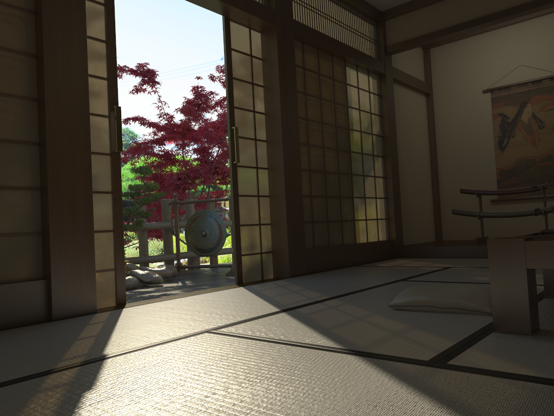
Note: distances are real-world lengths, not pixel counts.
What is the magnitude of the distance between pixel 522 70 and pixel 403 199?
7.38 ft

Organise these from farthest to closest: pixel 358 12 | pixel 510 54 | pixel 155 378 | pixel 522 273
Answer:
pixel 510 54
pixel 358 12
pixel 522 273
pixel 155 378

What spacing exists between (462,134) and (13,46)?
5.66 m

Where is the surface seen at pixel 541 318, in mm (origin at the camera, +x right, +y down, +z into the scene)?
(1102, 460, 1996)

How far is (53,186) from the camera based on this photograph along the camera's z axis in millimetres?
2644

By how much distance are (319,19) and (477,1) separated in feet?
5.80

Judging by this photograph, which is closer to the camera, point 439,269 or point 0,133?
point 0,133

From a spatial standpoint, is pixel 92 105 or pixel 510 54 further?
pixel 510 54

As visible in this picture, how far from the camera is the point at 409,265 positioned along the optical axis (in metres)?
4.71

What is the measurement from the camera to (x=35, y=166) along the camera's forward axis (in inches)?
105

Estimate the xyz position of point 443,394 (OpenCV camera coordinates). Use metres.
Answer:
(0.42, 0.46, 1.20)

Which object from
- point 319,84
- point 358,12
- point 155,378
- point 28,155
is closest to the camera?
point 155,378

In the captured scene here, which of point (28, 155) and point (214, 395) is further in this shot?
point (28, 155)

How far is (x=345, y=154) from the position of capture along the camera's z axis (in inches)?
203

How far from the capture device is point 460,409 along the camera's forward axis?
109 cm

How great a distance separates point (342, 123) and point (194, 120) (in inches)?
134

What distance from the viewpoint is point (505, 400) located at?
1.13m

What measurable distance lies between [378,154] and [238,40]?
2.34 meters

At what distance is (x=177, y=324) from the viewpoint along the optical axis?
2.28 meters

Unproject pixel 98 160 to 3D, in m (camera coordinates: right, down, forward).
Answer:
(-1.15, -0.31, 3.08)

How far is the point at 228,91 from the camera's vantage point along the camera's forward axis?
401cm

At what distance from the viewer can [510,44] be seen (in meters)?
6.23

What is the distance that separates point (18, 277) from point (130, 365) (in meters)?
1.31
